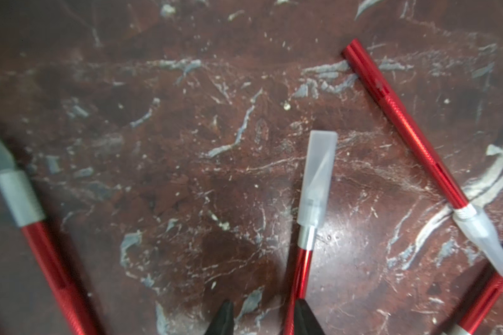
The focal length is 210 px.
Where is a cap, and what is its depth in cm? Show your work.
Location: (322, 143)
Edge pixels: (304, 176), (330, 180)
Apparent size = sqrt((330 - 304)^2 + (180 - 176)^2) = 26 px
Actual size: about 1.3 cm
Depth = focal length * actual size / apparent size = 210 * 1.3 / 26 = 10.5 cm
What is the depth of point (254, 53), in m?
0.094
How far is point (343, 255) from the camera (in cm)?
11.2
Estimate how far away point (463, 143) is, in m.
0.113
